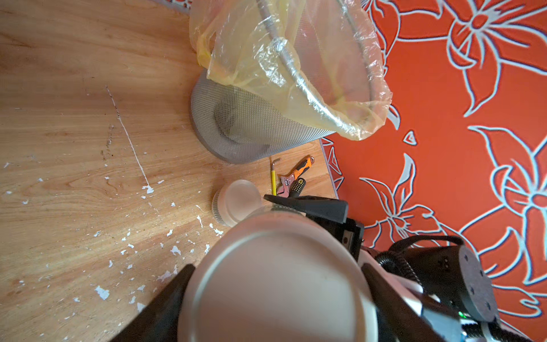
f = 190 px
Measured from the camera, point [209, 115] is 37 cm away.
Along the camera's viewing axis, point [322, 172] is 68 cm out.
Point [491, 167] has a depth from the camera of 48 cm.
